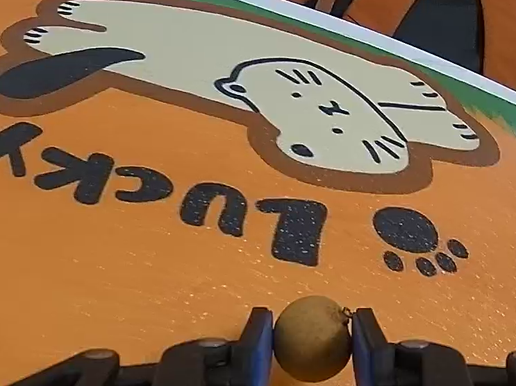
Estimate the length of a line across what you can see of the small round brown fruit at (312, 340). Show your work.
Physical size ≈ 2.5 cm
Edges: (312, 296), (312, 381)
Size in pixels = 381 - 296 = 85 px
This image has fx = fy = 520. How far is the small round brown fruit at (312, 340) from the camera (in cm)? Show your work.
Depth = focal length · physical size / size in pixels = 520 · 2.5 / 85 = 15.3 cm
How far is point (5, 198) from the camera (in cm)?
19.4
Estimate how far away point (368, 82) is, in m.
0.365
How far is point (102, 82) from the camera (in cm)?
27.0
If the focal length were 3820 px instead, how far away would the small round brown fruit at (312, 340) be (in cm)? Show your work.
Depth = focal length · physical size / size in pixels = 3820 · 2.5 / 85 = 112.4 cm
